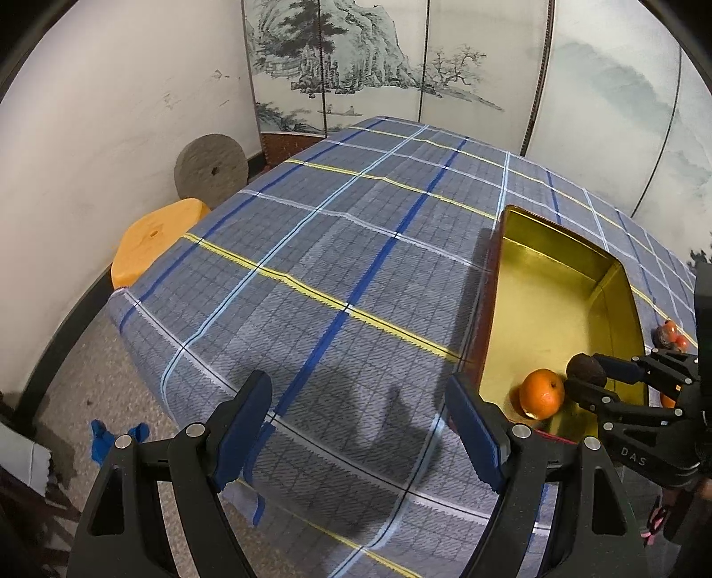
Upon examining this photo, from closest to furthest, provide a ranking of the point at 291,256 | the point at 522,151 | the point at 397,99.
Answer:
1. the point at 291,256
2. the point at 522,151
3. the point at 397,99

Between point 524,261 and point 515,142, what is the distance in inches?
29.56

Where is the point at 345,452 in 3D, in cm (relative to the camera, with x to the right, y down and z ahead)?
(-0.8, 9.9, 15.9)

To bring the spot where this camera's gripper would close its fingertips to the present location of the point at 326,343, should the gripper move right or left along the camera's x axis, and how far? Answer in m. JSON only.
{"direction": "left", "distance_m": 0.023}

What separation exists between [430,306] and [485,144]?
0.512m

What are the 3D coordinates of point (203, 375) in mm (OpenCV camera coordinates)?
(-122, 60, 188)

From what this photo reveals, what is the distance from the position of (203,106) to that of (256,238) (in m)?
1.413

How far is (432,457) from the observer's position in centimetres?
15.6

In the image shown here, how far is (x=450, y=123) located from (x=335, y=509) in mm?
1172

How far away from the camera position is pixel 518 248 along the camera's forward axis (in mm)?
277

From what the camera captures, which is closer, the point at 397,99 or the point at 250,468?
the point at 250,468

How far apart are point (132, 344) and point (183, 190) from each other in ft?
4.246

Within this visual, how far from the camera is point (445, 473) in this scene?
0.148m

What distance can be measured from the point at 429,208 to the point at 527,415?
0.856 ft

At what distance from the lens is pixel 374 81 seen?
91.4 centimetres

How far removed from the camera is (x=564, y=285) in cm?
24.6

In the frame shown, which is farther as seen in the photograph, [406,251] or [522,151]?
[522,151]

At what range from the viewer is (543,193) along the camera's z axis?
1.246ft

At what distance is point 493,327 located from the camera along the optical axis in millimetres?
215

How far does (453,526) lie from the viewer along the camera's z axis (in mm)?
124

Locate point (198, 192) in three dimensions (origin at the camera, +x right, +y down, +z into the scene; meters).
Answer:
(-0.850, -0.582, 1.205)

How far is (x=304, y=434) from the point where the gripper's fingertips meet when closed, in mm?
75

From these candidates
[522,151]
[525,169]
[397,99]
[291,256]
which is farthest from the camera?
[397,99]

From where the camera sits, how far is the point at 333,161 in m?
0.406

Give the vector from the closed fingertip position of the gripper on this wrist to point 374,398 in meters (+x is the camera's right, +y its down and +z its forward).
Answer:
(0.013, 0.034, 0.053)

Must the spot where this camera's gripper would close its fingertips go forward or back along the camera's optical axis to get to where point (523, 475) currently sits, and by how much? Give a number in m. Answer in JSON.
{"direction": "back", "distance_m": 0.079}

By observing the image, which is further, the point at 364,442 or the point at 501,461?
the point at 364,442
